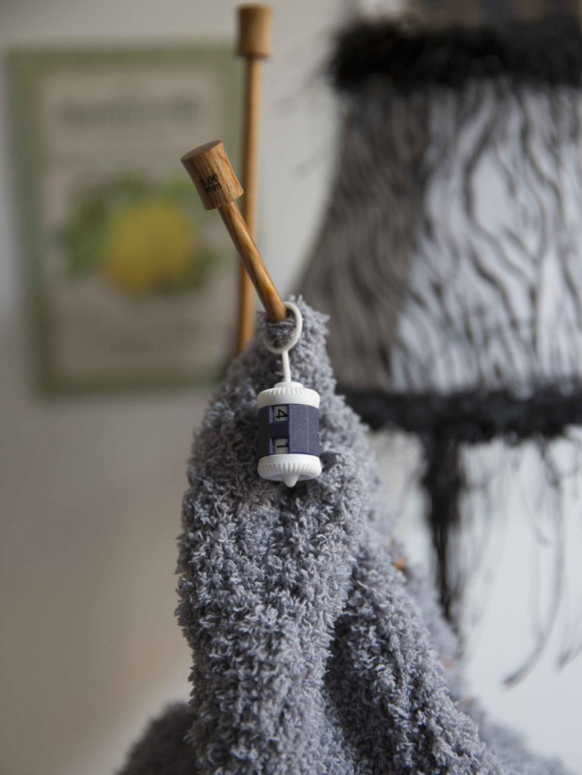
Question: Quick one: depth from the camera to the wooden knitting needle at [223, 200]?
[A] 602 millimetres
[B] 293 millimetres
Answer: [B] 293 millimetres

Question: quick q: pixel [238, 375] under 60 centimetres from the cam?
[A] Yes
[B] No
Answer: [A] Yes

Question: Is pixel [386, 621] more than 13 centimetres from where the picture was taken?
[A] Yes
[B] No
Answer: [A] Yes

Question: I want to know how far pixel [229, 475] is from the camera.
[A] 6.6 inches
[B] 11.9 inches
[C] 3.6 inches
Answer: [B] 11.9 inches

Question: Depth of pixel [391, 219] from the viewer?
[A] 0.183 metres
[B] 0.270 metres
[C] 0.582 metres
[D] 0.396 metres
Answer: [D] 0.396 metres

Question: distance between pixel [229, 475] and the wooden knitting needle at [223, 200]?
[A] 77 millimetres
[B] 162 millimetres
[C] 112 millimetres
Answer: [A] 77 millimetres

